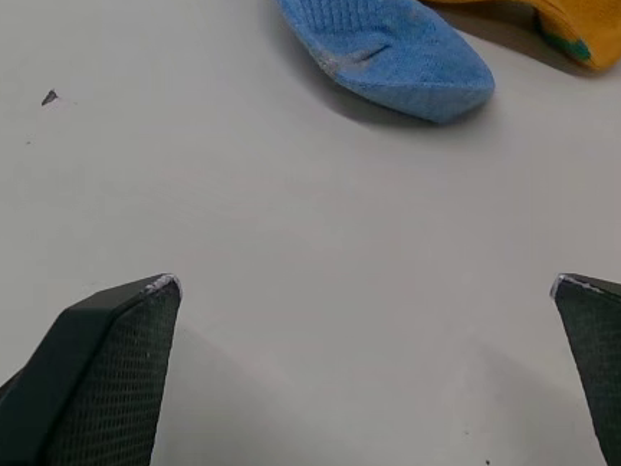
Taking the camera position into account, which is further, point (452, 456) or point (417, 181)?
point (417, 181)

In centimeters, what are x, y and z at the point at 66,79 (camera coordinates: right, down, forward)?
(-7.2, -4.5, 16.7)

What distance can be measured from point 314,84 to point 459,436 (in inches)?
4.74

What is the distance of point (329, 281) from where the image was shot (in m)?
0.141

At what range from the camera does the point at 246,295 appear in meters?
0.133

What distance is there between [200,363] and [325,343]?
0.094 ft

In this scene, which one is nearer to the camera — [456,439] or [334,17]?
[456,439]

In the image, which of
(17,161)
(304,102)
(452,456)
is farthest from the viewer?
(304,102)

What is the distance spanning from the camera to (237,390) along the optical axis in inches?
4.62

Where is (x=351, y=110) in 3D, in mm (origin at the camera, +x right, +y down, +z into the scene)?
(13, -40, 184)

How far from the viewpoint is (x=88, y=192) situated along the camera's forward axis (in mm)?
143

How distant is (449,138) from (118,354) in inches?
5.53

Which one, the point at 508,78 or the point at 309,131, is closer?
the point at 309,131

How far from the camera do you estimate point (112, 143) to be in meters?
0.155

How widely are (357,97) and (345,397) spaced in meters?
0.106

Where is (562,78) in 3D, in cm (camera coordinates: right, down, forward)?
(10.2, -6.3, 22.4)

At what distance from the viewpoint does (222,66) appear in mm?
184

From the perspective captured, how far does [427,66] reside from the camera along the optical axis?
18.3 centimetres

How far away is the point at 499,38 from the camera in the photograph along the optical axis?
0.764 ft

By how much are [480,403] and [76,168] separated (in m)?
0.116

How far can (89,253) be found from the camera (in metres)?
0.131

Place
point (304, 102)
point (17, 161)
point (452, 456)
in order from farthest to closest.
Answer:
point (304, 102)
point (17, 161)
point (452, 456)

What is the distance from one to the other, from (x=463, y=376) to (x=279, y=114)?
9.5 cm
